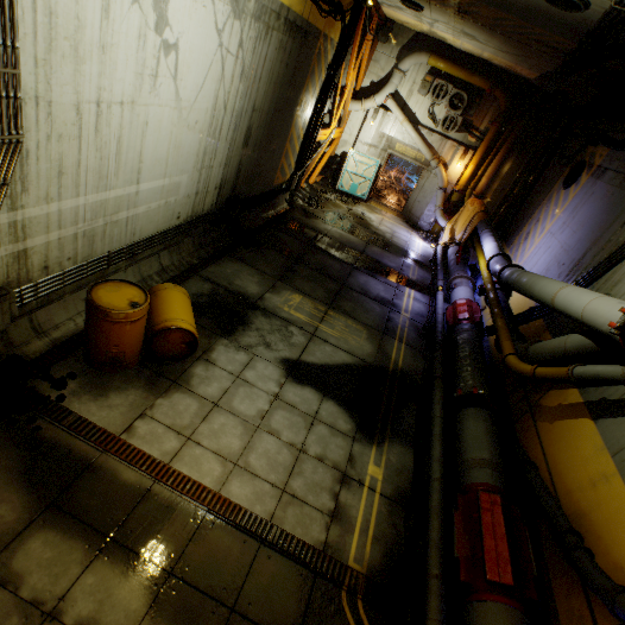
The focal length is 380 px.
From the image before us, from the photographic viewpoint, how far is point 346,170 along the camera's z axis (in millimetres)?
18660

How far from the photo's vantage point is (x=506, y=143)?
16.6m

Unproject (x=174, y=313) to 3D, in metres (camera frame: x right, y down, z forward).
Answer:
(-2.22, 0.01, 6.06)

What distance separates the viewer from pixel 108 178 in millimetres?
5683

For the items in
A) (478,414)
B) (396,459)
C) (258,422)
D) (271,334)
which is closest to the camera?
(258,422)

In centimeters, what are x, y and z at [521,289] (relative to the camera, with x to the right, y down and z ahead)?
(419, -46, 772)

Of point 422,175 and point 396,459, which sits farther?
point 422,175

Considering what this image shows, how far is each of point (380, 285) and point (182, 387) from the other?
24.8 ft

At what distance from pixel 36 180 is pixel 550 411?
866cm

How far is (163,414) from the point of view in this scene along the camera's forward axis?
543 centimetres

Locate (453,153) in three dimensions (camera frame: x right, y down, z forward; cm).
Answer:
(646, -729, 1773)

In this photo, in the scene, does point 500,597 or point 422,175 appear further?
point 422,175

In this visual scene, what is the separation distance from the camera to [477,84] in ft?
53.2

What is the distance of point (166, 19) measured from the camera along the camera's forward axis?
5322 millimetres

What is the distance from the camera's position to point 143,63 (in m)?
5.29

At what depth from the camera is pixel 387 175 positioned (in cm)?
2692

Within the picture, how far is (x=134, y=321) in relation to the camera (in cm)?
529

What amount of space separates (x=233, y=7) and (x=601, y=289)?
328 inches

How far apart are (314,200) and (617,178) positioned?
1042 centimetres

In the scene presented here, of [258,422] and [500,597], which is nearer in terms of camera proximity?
[500,597]

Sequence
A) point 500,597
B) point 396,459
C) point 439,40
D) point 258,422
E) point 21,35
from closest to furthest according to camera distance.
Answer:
point 21,35 → point 500,597 → point 258,422 → point 396,459 → point 439,40

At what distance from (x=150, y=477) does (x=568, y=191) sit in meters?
12.5

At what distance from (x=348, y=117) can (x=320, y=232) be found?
8231 millimetres
